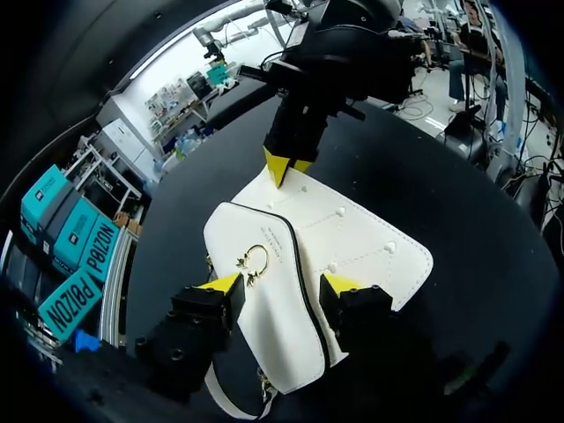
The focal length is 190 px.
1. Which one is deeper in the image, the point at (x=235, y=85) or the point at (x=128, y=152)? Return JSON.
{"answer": "point at (x=128, y=152)"}
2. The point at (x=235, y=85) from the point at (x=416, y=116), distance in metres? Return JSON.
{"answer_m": 1.84}
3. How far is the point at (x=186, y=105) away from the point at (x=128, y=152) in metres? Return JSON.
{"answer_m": 1.95}
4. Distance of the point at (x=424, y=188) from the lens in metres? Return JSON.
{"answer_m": 0.16}
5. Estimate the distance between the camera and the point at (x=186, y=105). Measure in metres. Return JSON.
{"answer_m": 3.90}
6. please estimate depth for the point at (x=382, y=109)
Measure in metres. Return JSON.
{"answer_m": 0.28}
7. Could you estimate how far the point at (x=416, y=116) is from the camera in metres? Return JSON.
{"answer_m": 1.30}
